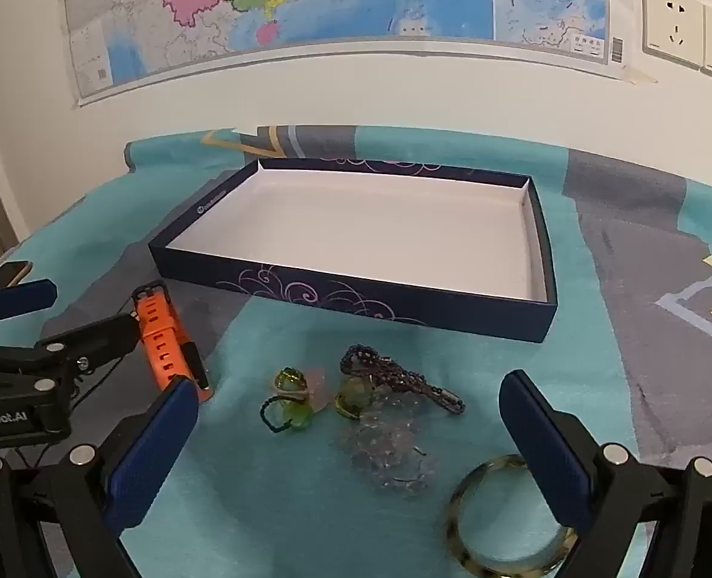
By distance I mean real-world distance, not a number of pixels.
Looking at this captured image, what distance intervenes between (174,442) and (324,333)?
14.5 cm

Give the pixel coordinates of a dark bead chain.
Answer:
(399, 376)

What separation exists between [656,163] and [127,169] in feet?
2.875

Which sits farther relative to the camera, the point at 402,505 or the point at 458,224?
the point at 458,224

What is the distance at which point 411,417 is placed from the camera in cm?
17.7

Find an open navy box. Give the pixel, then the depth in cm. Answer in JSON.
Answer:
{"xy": [344, 289], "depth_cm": 22.6}

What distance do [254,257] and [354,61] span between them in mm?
273

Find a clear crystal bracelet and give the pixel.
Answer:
(387, 452)

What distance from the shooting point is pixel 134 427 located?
0.074m

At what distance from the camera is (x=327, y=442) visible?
0.169 meters

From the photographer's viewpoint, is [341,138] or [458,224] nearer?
[458,224]

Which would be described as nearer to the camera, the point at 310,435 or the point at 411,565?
the point at 411,565

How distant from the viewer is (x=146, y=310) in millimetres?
163

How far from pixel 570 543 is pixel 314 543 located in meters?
0.112

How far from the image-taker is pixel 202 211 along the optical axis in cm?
32.3

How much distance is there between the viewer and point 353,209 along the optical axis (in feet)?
1.118

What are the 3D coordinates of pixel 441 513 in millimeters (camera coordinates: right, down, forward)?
(37, 98, 137)

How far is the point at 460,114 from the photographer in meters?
0.381

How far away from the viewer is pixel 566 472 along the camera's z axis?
6.5cm

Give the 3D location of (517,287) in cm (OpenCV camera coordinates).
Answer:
(11.4, -0.1, 24.4)

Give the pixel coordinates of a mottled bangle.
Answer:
(456, 533)
